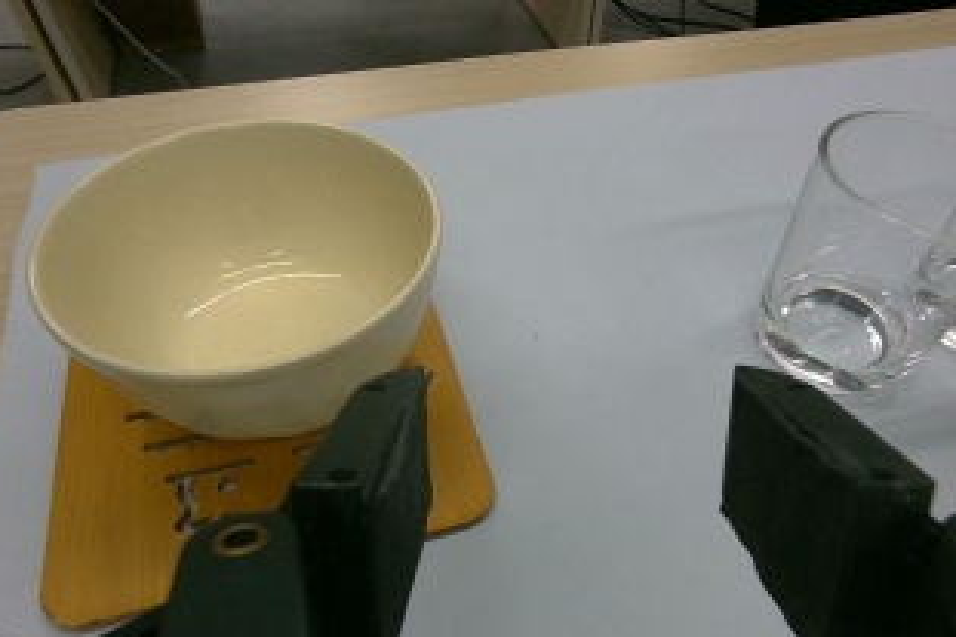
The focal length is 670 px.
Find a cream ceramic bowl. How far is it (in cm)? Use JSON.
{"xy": [238, 253], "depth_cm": 25.8}
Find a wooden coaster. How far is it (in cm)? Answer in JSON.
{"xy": [152, 481], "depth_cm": 22.2}
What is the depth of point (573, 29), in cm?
174.5
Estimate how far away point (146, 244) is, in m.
0.235
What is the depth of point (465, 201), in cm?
33.1
